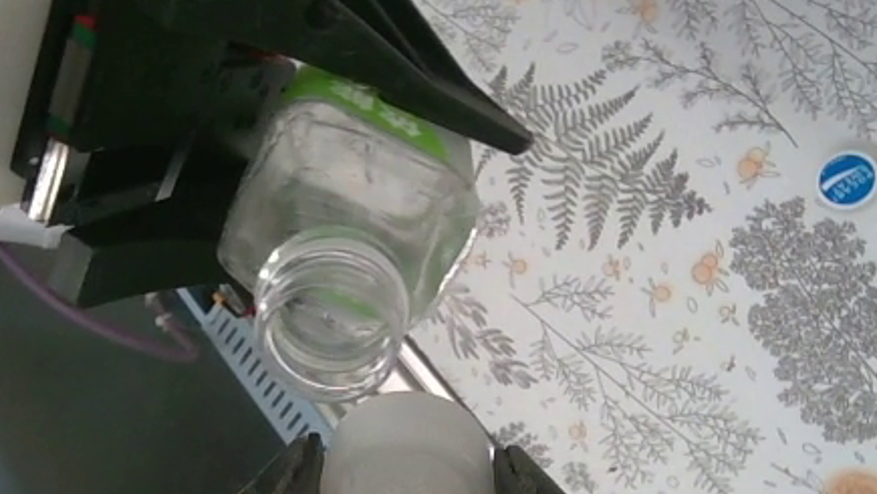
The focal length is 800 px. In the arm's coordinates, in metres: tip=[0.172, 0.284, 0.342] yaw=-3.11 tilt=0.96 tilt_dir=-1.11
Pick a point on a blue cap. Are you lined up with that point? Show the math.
Blue cap: at (851, 174)
Going straight down, the gripper lands at: (407, 453)
Offset right in the picture ≈ 0.059 m
Offset up in the picture ≈ 0.099 m
Picture right, in the arm's axes = (cos(yaw), sin(yaw)) = (cos(-3.11), sin(-3.11)) = (-1.000, -0.032)
Picture up, in the arm's axes = (-sin(yaw), cos(yaw)) = (0.032, -1.000)
Move = offset right * picture right + offset up * picture up = 0.059 * (-1.000, -0.032) + 0.099 * (0.032, -1.000) = (-0.056, -0.101) m
Goal = tip + move = (0.172, 0.284) + (-0.056, -0.101) = (0.116, 0.183) m
Distance to move = sqrt((-0.056)^2 + (-0.101)^2) = 0.115 m
Lined up (within 0.02 m)? 0.115 >= 0.02, so no
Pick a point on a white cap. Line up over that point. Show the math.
White cap: at (408, 478)
Going straight down, the gripper lands at: (407, 453)
Offset right in the picture ≈ 0.005 m
Offset up in the picture ≈ -0.003 m
Picture right, in the arm's axes = (cos(yaw), sin(yaw)) = (cos(-3.11), sin(-3.11)) = (-1.000, -0.032)
Picture up, in the arm's axes = (-sin(yaw), cos(yaw)) = (0.032, -1.000)
Move = offset right * picture right + offset up * picture up = 0.005 * (-1.000, -0.032) + (-0.003) * (0.032, -1.000) = (-0.005, 0.003) m
Goal = tip + move = (0.172, 0.284) + (-0.005, 0.003) = (0.167, 0.287) m
Distance to move = sqrt((-0.005)^2 + 0.003^2) = 0.006 m
Lined up already (within 0.02 m)? 0.006 < 0.02, so yes
